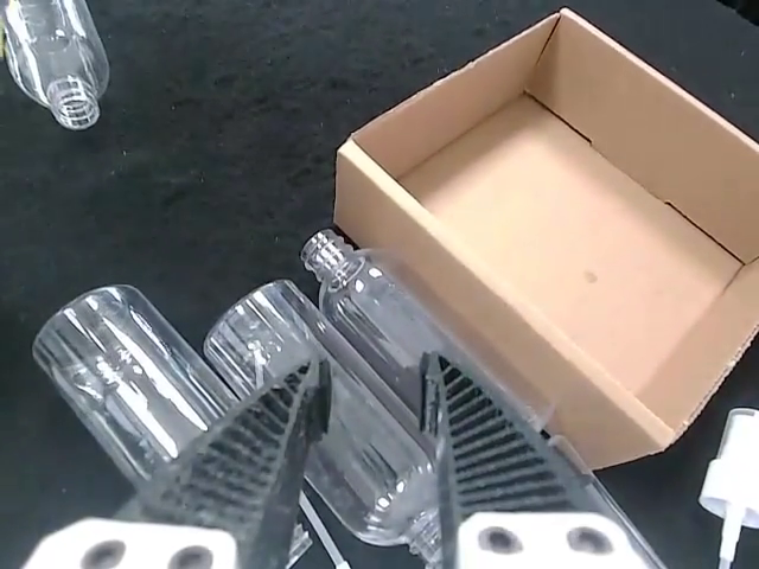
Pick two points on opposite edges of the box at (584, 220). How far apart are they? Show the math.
Actual size ≈ 15.9 cm
Endpoints: (439, 82), (734, 363)
Size in pixels = √((734 - 439)² + (363 - 82)²) = 407 px
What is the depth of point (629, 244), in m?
0.270
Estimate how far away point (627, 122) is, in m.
0.274
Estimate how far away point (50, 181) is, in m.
0.257
